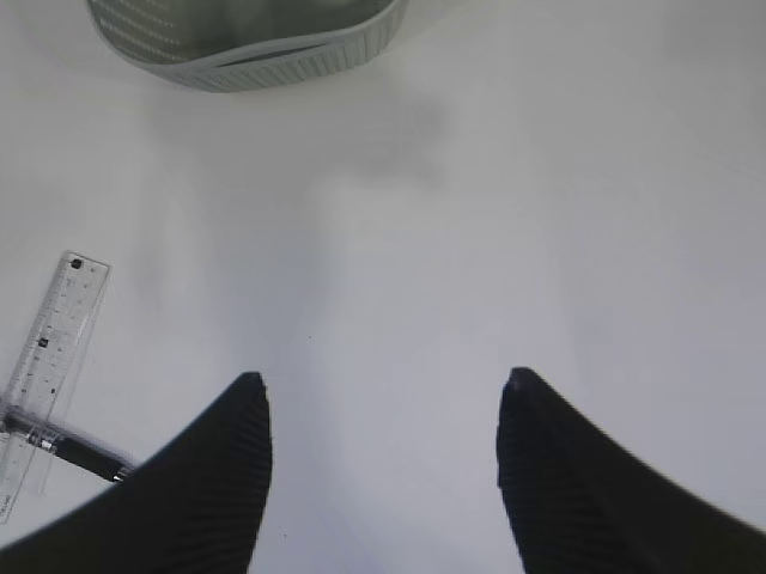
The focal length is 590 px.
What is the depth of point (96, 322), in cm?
35.5
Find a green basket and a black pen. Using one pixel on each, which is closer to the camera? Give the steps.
Green basket: at (253, 49), depth ≈ 24.4 cm
Black pen: at (72, 452), depth ≈ 34.8 cm
Comparison: 24.4 < 34.8
Answer: green basket
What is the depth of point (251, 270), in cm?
35.0
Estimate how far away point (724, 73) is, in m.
0.331
